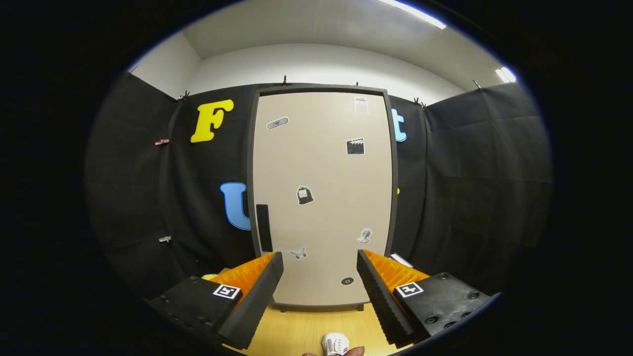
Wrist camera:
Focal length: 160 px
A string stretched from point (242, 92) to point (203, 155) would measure 547mm.
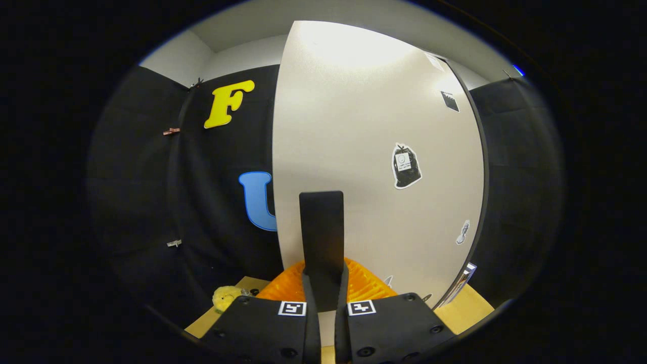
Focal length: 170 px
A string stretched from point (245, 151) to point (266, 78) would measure 524mm.
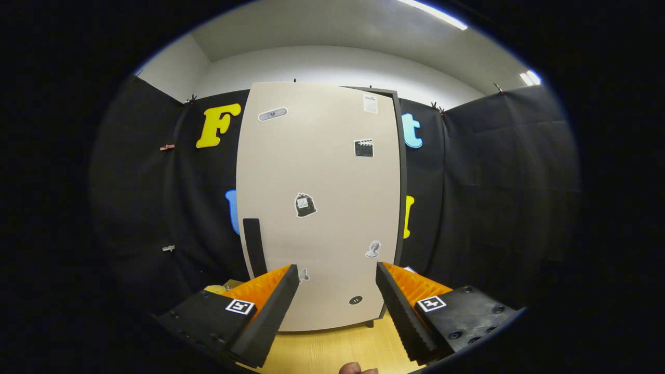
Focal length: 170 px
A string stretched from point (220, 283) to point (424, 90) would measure 2205mm.
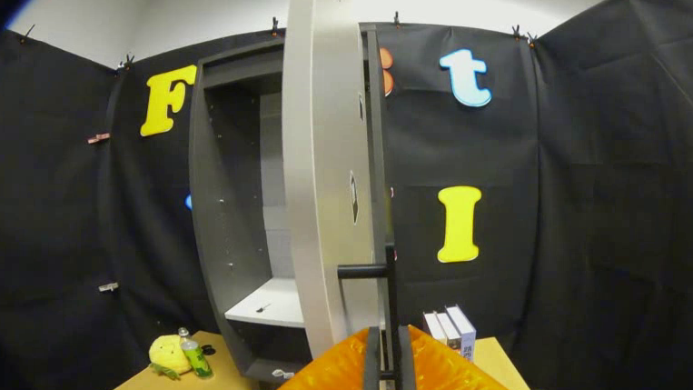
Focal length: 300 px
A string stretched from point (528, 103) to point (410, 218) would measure 682mm.
